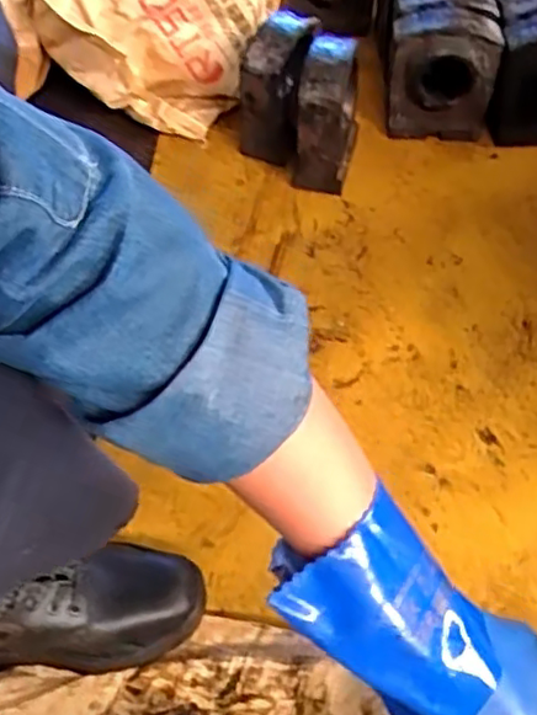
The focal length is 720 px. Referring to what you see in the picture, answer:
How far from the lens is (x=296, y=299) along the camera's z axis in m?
0.326

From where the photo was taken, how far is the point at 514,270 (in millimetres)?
899

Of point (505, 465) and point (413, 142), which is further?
point (413, 142)

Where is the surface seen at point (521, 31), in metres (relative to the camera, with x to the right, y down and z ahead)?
(0.348, -0.449, 0.944)

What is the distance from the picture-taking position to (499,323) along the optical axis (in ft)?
2.782

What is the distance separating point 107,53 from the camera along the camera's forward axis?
103.7cm

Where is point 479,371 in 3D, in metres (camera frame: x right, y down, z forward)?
(0.245, 0.015, 0.820)

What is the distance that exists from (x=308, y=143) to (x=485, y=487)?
1.643ft

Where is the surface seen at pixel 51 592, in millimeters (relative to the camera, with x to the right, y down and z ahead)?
(-175, 190, 606)

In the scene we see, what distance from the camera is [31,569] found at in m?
0.550

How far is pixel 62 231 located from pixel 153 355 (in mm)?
61

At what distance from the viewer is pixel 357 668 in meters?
0.342

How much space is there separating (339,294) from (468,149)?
353mm

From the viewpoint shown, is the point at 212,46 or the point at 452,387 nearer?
the point at 452,387

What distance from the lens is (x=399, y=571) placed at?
1.136ft

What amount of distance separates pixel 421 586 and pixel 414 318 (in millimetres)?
548

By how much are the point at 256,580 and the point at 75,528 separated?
0.739 ft

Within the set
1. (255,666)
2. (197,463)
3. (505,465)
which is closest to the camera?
(197,463)

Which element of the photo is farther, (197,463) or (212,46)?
(212,46)

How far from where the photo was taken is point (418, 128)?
1.097 m

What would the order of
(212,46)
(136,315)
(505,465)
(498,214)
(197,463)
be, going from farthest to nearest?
(212,46) → (498,214) → (505,465) → (197,463) → (136,315)

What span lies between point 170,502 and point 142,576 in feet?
0.330

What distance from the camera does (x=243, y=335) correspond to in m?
0.304
